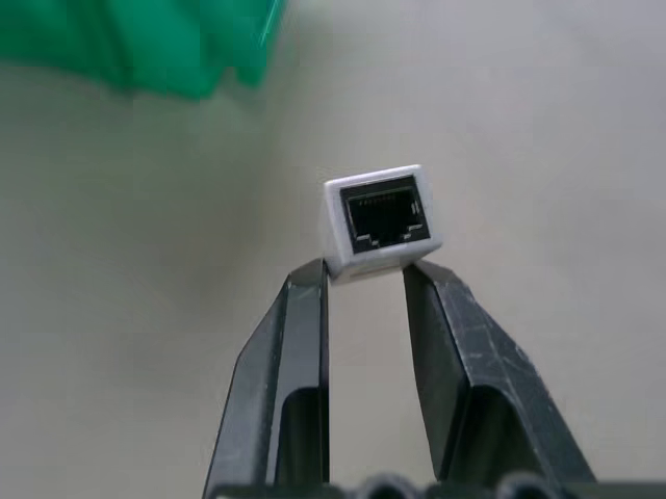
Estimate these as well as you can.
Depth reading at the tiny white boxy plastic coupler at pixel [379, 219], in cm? ~8.5 centimetres.
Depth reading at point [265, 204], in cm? ~14.8 centimetres.
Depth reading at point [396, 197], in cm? ~8.6 centimetres.
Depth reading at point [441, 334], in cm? ~7.1 centimetres.
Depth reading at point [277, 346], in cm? ~6.8 centimetres.
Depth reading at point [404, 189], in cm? ~8.6 centimetres.
